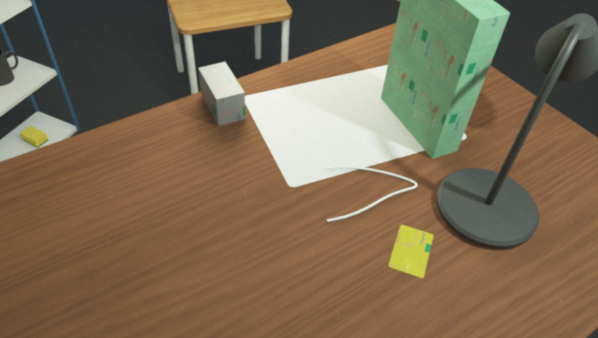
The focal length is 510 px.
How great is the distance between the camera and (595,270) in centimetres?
78.8

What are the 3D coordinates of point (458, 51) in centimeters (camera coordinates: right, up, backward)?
(24.5, 18.0, -78.9)

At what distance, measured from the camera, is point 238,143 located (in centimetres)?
94.1

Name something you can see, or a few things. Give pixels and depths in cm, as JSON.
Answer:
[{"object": "card", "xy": [411, 251], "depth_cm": 79.5}, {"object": "box", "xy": [222, 93], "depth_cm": 93.5}]

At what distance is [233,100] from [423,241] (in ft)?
1.375

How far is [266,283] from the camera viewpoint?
0.745m

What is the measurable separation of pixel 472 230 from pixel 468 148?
0.688 ft

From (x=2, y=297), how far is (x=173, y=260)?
234mm

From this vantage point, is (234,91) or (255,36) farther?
(255,36)

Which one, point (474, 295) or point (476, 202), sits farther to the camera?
point (476, 202)

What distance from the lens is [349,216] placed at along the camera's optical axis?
0.834m

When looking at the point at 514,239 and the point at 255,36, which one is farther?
the point at 255,36

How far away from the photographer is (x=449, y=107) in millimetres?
848

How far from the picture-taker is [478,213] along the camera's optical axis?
831mm

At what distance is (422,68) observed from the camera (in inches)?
34.94

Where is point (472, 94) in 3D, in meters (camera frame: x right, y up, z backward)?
(0.286, 0.123, -0.847)

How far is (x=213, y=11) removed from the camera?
1.920m

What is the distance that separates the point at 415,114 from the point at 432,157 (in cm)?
8.5
